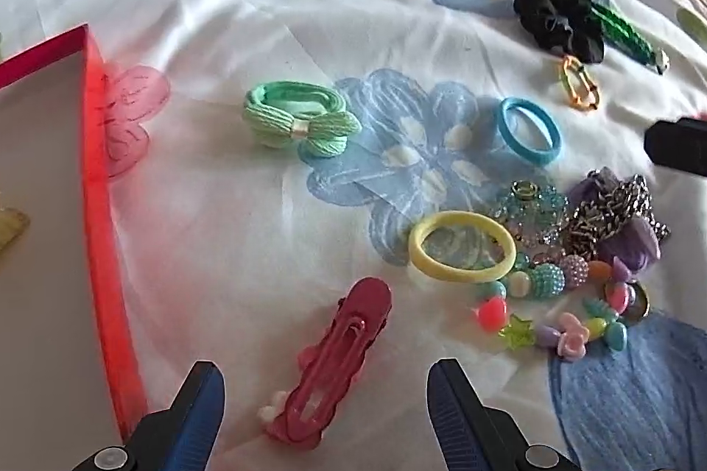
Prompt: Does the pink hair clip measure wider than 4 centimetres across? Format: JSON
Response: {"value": false}

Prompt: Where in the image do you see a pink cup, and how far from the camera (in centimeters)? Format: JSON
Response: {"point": null, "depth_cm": null}

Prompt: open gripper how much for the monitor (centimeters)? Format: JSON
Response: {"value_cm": null}

